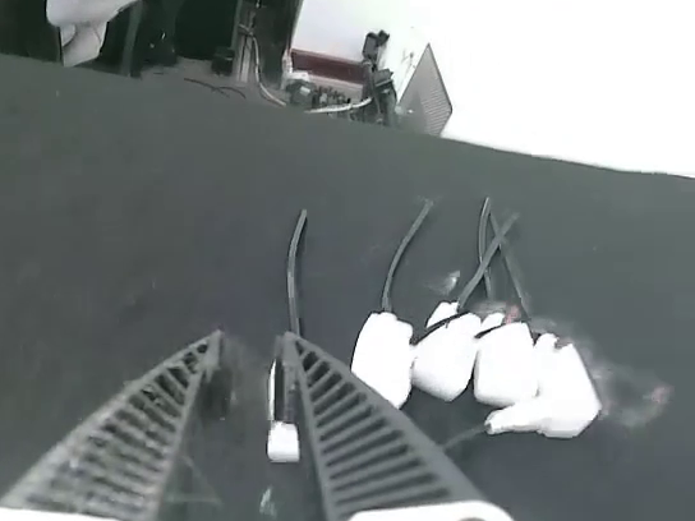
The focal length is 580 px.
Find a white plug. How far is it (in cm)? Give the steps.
Position in the image: (381, 362)
Opposite edges: (353, 358), (412, 361)
Span in pixels = sqrt((412 - 353)^2 + (361 - 358)^2) = 59 px
Real span ≈ 3.3 cm
Distance = focal length * real span / span in pixels = 580 * 3.3 / 59 = 32.4 cm
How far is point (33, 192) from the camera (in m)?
0.362
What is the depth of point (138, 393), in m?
0.102
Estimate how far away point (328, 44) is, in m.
1.408
